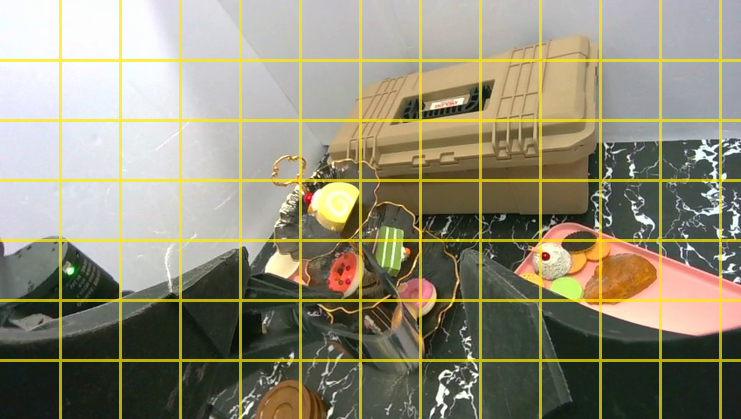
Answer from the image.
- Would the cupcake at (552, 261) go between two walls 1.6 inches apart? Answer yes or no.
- no
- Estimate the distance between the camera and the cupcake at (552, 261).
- About 21.9 inches.
